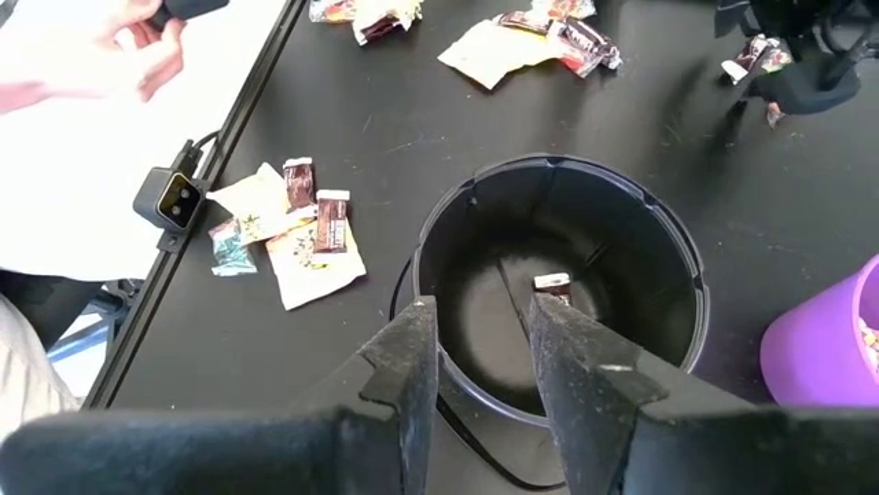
**How far sideways must you move the gripper to be aligned with the black bucket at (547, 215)?
[a] left 79 mm
[b] right 79 mm**
b

**What's the camera depth reading for the black bucket?
[a] 177 mm
[b] 370 mm**
b

